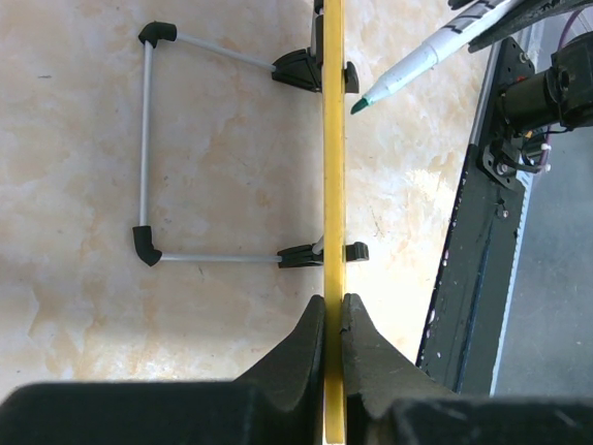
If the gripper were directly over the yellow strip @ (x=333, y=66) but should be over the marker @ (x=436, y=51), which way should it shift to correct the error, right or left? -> Right
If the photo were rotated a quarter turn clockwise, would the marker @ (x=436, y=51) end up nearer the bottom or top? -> Bottom
